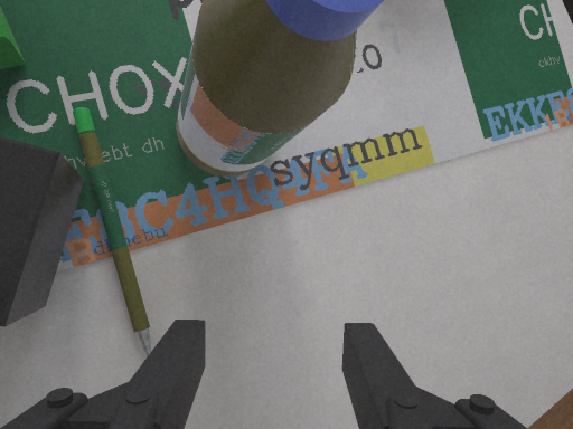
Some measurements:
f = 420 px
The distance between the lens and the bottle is 4.6 inches.
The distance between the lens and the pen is 7.9 inches.
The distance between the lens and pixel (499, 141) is 11.3 inches.
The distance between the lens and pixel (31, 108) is 7.9 inches.
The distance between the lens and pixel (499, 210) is 11.2 inches.
